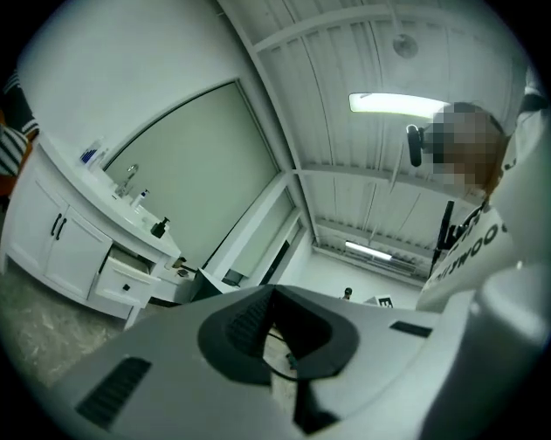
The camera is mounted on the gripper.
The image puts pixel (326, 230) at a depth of 11.6 ft.
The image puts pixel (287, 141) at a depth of 6.0 ft.
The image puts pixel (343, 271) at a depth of 12.3 ft.
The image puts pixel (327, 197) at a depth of 8.6 ft.
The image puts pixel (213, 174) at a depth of 4.6 ft.
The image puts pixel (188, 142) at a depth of 3.5 ft.
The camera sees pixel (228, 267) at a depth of 5.5 ft.
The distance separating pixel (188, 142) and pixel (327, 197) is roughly 8.1 ft.
